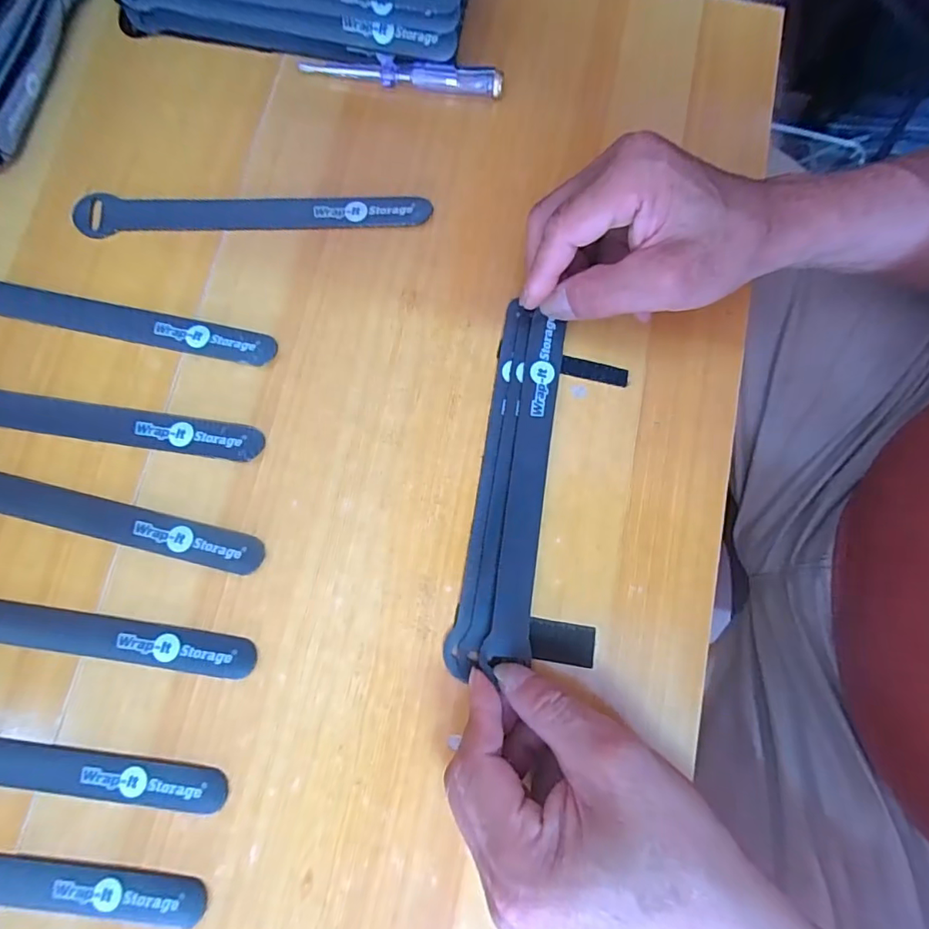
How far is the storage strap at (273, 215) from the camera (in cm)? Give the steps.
Edge pixels: (70, 215), (430, 215)
True size across the line of sight ≈ 20.5 cm
Apparent size = 430 - 70 = 360 px
Focal length ≈ 520 px
Distance = focal length · true size / apparent size = 520 · 20.5 / 360 = 29.6 cm
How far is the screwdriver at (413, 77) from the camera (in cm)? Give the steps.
Edge pixels: (298, 63), (503, 83)
True size across the line of sight ≈ 12.1 cm
Apparent size = √((503 - 298)² + (83 - 63)²) = 206 px
Distance = focal length · true size / apparent size = 520 · 12.1 / 206 = 30.5 cm
